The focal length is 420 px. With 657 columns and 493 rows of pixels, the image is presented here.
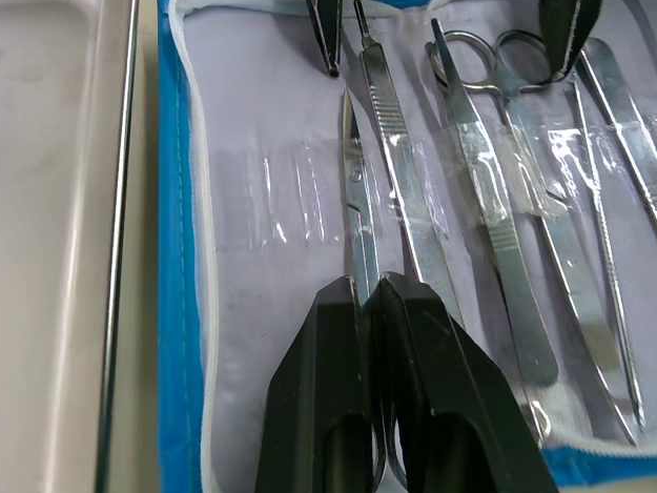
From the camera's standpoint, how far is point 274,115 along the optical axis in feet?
0.436

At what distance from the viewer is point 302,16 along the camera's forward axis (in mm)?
147

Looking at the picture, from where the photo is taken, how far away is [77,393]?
10.6 cm

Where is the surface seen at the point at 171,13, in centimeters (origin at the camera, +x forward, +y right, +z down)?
(13.3, -5.1, -7.6)

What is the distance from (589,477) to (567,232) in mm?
63

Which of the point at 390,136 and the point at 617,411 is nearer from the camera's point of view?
the point at 617,411

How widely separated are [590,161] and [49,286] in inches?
6.58

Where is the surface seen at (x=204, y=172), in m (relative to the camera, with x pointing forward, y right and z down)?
(0.119, -0.036, -0.021)

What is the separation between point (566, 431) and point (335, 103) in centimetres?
11.2

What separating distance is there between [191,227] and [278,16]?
0.087 metres

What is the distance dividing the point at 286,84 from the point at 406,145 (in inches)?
1.79

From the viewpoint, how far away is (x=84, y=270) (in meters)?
0.120

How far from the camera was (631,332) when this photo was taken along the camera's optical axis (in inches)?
4.20

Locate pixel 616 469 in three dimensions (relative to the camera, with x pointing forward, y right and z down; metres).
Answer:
(0.090, 0.064, 0.049)

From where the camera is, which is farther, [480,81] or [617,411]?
[480,81]

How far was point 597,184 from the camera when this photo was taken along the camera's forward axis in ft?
0.405

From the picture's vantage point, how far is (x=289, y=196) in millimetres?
121

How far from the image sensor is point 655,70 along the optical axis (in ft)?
0.461

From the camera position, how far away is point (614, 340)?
10.6cm

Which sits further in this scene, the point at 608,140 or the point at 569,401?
the point at 608,140

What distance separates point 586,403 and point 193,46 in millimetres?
157
